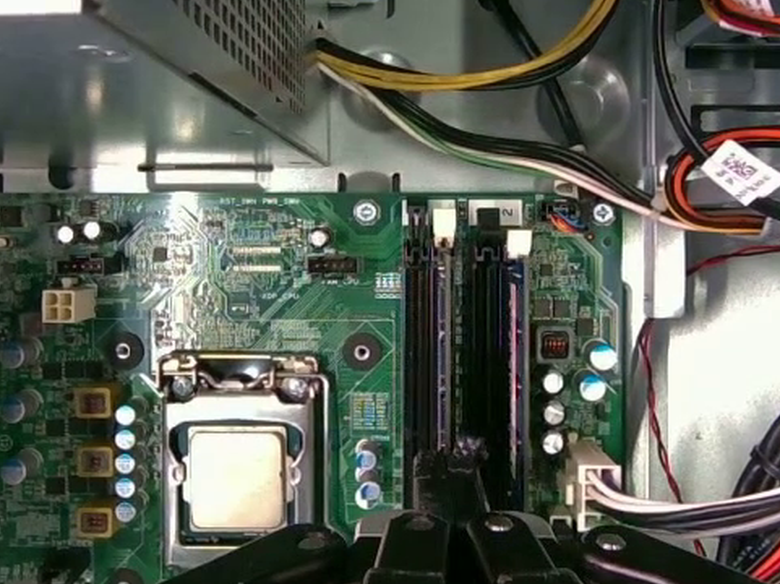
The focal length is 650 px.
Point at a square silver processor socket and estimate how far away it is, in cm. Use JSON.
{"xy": [234, 490], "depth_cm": 19.4}
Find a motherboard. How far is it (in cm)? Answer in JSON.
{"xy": [143, 382], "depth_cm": 20.0}
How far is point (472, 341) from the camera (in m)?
0.19
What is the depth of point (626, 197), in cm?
18.7
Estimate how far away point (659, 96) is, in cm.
20.3
